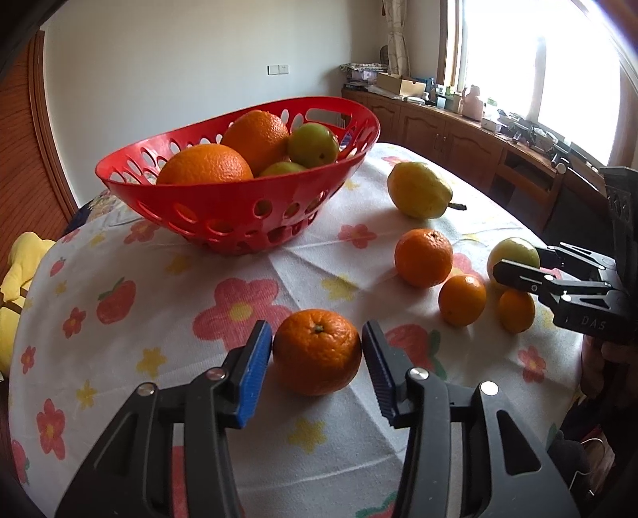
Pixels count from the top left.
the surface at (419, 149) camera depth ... 53.3 inches.
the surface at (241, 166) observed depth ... 6.8 inches.
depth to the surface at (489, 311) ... 6.2 inches.
